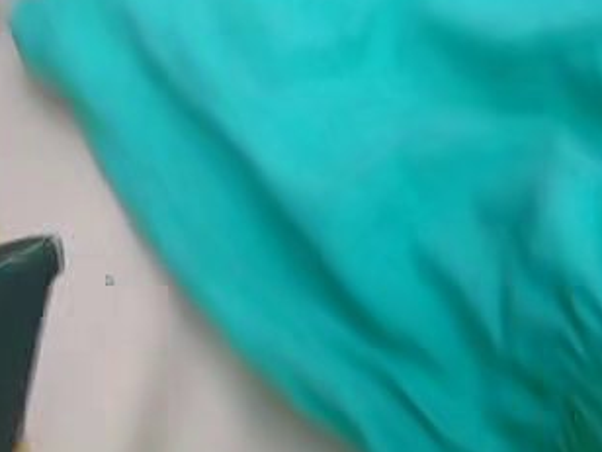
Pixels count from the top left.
Depth to the spot at pixel (233, 100), please. No need to be exact.
Answer:
25 cm
Distance from the spot at pixel (14, 368) to the spot at pixel (323, 141)? No need to be exact.
Answer:
16 cm
Depth check: is the spot at pixel (116, 104) in front of the spot at pixel (391, 384) from the camera's point of view? (yes/no)
Answer:
no
Please compare the spot at pixel (14, 368) and the spot at pixel (323, 141) and say which is nearer to the camera.
Answer:
the spot at pixel (14, 368)
Give the depth of the spot at pixel (389, 184) relative to the camera. No need to be exact.
Answer:
21 cm
Tell me how far it is between the spot at pixel (233, 100) and the spot at pixel (116, 104). No need to be exact.
Answer:
5 cm
Please report the distance between the lens and the spot at pixel (282, 210). No need to be exact.
Answer:
21 cm
